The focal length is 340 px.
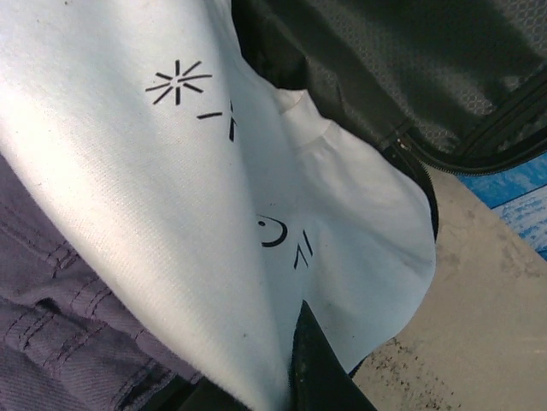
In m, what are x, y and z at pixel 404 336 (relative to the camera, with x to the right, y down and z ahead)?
(0.123, 0.125, 0.313)

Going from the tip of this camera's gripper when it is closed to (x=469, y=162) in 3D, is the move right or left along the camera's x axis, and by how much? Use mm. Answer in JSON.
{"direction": "right", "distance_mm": 149}

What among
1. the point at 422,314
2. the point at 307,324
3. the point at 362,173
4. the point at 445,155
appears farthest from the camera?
the point at 422,314

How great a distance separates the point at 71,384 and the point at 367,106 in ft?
0.793

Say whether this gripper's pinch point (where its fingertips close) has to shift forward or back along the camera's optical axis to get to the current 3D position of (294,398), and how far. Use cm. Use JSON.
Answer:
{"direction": "back", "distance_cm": 4.2}

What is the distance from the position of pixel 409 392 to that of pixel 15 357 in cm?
29.3

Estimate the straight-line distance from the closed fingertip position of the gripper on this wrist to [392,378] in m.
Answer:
0.251

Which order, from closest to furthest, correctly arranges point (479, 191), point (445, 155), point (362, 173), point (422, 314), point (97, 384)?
1. point (97, 384)
2. point (362, 173)
3. point (445, 155)
4. point (422, 314)
5. point (479, 191)

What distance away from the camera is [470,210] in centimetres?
43.2

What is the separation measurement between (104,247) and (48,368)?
0.097m

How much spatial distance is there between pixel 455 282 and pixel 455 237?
0.188 ft

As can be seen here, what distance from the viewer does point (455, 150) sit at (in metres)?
0.263

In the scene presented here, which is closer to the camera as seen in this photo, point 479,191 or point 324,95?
point 324,95

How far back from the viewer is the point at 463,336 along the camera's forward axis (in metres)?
0.343

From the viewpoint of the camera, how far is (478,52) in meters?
0.234

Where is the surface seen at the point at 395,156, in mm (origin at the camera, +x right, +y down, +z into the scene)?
(92, -36, 253)

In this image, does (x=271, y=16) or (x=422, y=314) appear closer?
(x=271, y=16)

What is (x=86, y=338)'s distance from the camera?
5.51 inches

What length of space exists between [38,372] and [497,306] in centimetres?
43.5

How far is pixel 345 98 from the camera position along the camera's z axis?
0.253 meters

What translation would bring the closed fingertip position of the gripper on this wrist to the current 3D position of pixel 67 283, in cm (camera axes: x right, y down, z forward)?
(-9.2, 0.3, 5.0)

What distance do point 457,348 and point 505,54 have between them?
271 millimetres

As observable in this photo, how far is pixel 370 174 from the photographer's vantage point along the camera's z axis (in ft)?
0.761

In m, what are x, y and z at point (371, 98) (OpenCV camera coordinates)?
(0.075, -0.080, 0.256)

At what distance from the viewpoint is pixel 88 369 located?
0.131 metres

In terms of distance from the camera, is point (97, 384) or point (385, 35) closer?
point (97, 384)

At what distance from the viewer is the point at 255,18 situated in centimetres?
26.1
